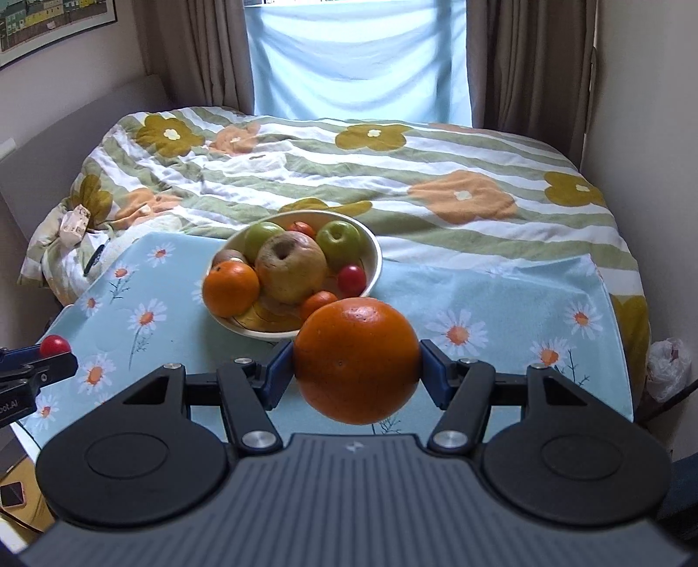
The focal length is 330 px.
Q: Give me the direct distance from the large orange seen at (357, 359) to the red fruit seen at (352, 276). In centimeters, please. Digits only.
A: 21.3
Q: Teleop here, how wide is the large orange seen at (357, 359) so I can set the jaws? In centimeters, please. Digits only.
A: 4.9
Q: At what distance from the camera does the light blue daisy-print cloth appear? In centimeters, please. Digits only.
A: 34.0
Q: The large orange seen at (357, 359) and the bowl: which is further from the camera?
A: bowl
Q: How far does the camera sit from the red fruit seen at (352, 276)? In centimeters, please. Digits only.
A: 32.5
